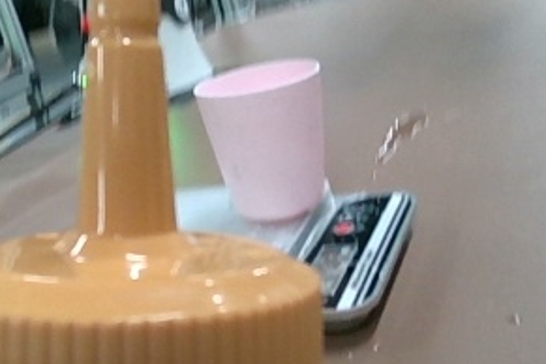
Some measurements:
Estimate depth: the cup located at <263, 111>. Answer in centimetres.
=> Maybe 40.0 centimetres.
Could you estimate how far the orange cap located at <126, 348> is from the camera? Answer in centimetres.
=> I'd estimate 8.0 centimetres.
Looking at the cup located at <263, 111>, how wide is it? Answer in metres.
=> My estimate is 0.064 metres.
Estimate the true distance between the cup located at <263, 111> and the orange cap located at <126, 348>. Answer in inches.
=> About 13.0 inches apart.
